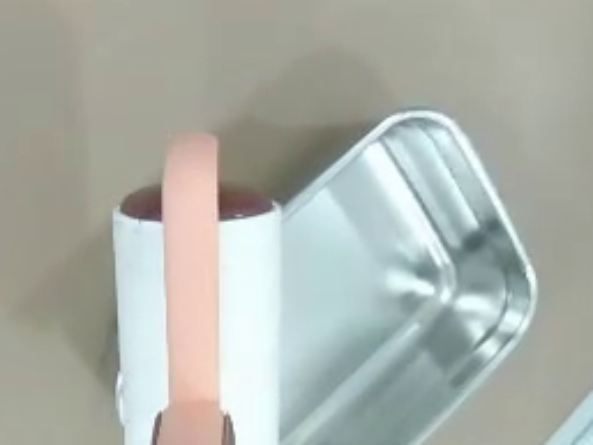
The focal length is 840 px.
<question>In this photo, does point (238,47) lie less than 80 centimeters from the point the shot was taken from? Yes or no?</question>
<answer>Yes.</answer>
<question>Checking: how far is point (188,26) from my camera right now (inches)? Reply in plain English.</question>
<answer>The z-distance from the camera to point (188,26) is 13.8 inches.</answer>
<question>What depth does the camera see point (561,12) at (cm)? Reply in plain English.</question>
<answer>The estimated depth of point (561,12) from the camera is 44.7 centimeters.</answer>
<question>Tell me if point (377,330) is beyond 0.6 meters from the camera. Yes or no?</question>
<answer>No.</answer>
